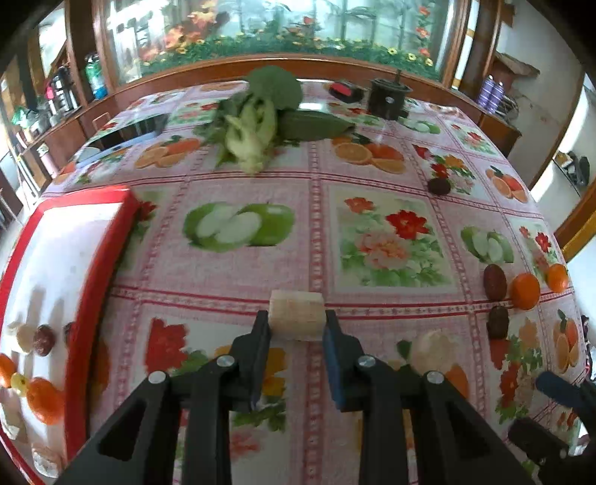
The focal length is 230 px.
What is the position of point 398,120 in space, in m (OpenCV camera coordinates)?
(0.164, -0.202, 0.315)

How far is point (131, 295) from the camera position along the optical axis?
0.13 m

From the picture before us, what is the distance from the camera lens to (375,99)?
0.978 ft

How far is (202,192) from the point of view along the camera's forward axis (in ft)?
0.61

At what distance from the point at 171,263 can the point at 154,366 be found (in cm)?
7.2

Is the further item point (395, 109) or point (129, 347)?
point (395, 109)

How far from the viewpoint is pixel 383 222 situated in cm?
17.5

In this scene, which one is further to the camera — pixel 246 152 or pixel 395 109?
pixel 395 109

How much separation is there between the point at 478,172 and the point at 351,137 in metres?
0.20

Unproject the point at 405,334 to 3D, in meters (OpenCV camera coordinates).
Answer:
(0.067, 0.056, 0.123)

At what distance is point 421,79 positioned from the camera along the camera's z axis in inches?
32.17

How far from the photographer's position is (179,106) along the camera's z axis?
12.61 inches

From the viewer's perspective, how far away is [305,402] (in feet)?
0.33

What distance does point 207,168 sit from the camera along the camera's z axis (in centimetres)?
20.7

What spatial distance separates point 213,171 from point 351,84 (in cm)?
30.0

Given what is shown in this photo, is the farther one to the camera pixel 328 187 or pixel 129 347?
pixel 328 187

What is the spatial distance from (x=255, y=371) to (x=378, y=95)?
0.38 metres

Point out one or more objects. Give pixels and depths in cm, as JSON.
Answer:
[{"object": "pale beige fruit chunk", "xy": [296, 314], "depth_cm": 10.4}, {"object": "dark tablet", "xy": [130, 132], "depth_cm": 26.0}, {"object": "red-rimmed white tray", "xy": [122, 231], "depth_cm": 13.9}]
